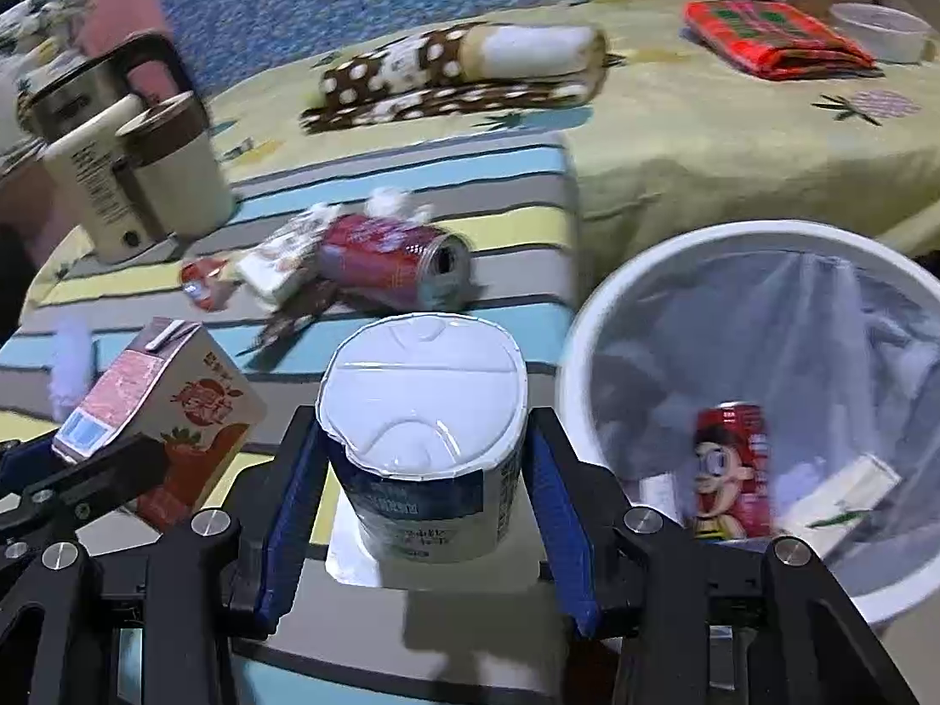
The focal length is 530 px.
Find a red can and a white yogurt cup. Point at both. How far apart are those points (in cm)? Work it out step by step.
Red can: at (732, 436), depth: about 25.7 cm
White yogurt cup: at (424, 394), depth: about 10.9 cm
Offset in the image plane: about 19.2 cm
Depth offset = 25.7 - 10.9 = 14.8 cm
Straight-line distance = sqrt(offset in the image plane^2 + depth offset^2) = sqrt(19.2^2 + 14.8^2) = 24.2 cm
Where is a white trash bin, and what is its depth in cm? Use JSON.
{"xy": [855, 352], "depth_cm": 23.9}
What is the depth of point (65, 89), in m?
0.423
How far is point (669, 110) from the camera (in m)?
0.601
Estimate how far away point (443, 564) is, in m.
0.126
